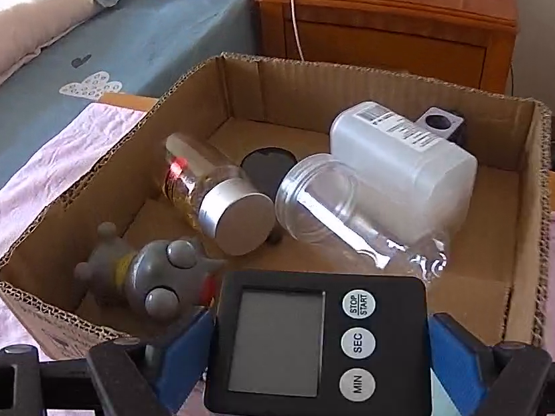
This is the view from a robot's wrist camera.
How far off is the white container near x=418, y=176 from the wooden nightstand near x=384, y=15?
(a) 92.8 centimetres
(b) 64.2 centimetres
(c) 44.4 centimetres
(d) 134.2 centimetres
b
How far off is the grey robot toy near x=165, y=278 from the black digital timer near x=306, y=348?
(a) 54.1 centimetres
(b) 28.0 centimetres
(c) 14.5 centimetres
c
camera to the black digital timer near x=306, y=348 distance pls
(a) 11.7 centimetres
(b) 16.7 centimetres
a
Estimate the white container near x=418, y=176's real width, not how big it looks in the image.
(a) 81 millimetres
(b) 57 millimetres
b
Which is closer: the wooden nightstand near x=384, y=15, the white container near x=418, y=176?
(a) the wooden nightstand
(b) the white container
b
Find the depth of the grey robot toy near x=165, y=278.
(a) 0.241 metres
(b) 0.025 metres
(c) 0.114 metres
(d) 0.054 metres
a
